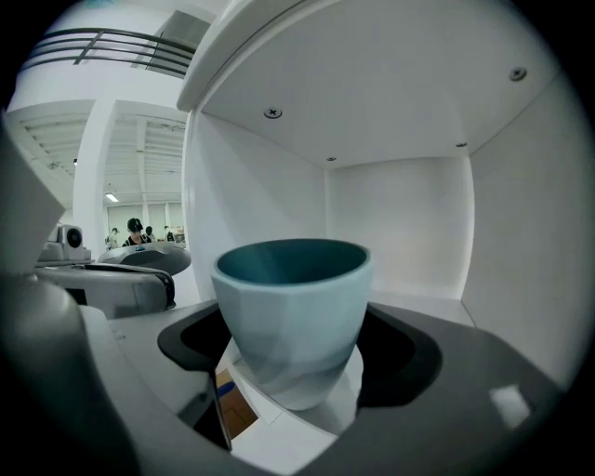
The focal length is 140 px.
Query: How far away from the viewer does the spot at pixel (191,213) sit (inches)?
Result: 3.3 inches, roughly.
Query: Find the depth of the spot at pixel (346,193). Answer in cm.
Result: The camera is 23.9 centimetres from the spot at pixel (346,193).
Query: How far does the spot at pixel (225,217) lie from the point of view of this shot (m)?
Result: Around 0.104 metres.
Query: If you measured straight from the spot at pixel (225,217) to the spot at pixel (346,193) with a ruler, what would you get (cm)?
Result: approx 20.8 centimetres
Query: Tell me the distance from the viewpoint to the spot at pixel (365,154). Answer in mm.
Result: It's about 173 millimetres away.
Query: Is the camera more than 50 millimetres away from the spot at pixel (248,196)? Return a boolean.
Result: True
